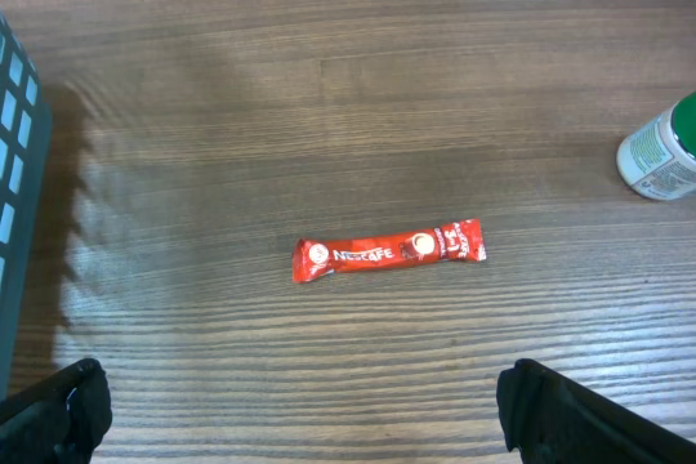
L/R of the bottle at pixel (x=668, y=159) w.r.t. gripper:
right
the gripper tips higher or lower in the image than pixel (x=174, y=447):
higher
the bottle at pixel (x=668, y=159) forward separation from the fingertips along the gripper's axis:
10 in
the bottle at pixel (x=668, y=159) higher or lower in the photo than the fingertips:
higher
